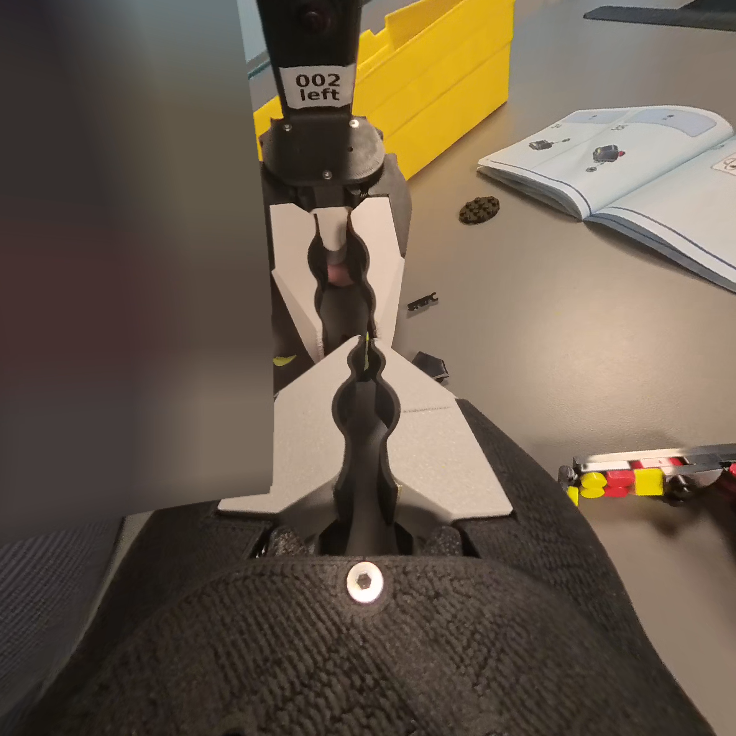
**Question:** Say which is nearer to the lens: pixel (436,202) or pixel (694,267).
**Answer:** Pixel (694,267).

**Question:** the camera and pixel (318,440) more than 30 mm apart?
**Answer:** Yes.

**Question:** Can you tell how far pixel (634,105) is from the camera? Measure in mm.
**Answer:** 261 mm.

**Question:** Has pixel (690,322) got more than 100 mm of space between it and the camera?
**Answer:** Yes.

